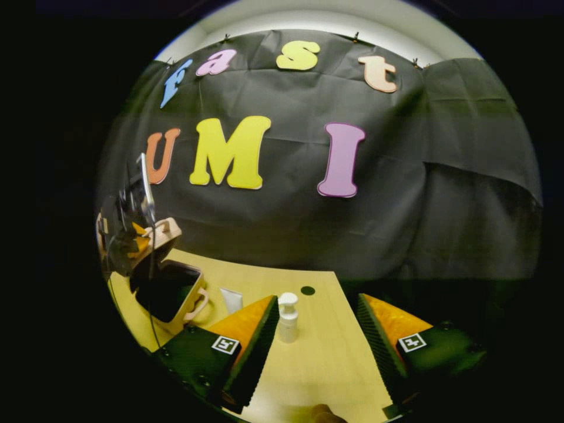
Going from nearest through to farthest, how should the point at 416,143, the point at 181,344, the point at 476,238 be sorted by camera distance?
1. the point at 181,344
2. the point at 476,238
3. the point at 416,143

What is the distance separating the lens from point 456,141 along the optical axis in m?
0.523

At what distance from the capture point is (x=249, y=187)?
0.728 m

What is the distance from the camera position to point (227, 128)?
695mm

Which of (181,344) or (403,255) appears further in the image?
(403,255)

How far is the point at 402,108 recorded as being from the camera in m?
0.652

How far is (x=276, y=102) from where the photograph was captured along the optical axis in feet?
2.188

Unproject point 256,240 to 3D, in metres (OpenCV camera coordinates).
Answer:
(-0.106, 0.131, 0.780)

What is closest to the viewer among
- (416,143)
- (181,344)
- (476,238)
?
(181,344)

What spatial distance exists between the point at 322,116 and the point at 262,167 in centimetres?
32.8

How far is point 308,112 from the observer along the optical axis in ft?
2.193

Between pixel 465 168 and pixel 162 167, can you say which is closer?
pixel 465 168

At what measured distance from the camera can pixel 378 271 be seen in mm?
807

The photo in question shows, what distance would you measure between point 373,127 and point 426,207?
47.3cm

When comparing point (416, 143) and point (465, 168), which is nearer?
point (465, 168)

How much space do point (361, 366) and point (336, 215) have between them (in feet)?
2.036

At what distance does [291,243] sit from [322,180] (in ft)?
1.028

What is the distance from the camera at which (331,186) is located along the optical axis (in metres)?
0.710

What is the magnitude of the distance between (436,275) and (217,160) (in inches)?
42.91

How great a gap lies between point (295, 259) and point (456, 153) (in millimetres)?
895

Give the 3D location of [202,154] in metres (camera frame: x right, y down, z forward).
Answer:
(-0.332, -0.269, 0.716)

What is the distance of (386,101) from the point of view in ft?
2.100

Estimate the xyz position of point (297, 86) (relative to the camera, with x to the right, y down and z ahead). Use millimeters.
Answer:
(35, -597, 652)
